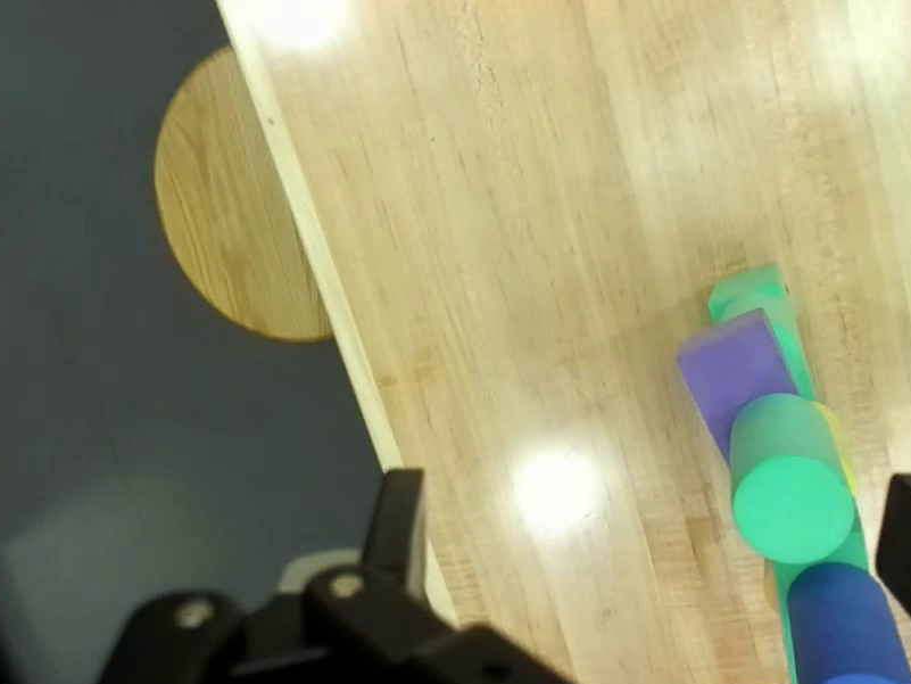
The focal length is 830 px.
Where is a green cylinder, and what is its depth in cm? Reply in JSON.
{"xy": [796, 513], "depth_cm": 26.2}
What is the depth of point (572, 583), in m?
0.60
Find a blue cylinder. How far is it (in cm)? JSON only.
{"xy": [851, 661], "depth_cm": 28.2}
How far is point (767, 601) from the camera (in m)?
0.56
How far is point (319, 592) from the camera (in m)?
0.11
